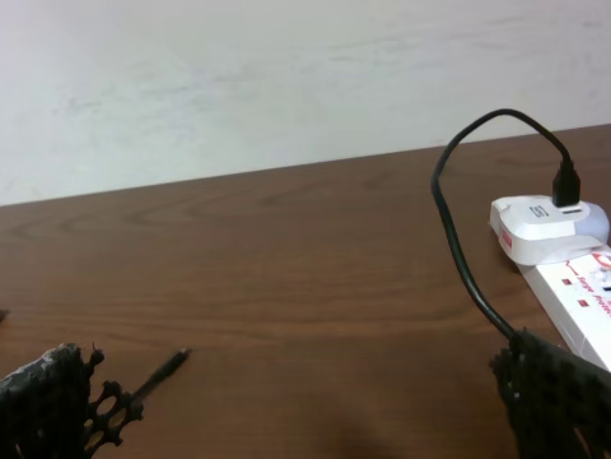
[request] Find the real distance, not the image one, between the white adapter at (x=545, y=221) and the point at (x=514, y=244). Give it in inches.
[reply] It comes to 1.1 in.
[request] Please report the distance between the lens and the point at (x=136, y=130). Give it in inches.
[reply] Maybe 23.7 in.
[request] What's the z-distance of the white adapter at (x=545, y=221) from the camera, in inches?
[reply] 12.4 in from the camera.
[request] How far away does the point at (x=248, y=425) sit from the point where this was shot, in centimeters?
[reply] I'd say 26.9 cm.
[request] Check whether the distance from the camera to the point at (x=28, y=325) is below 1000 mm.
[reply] Yep
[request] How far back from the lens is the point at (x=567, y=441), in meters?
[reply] About 0.072 m from the camera.
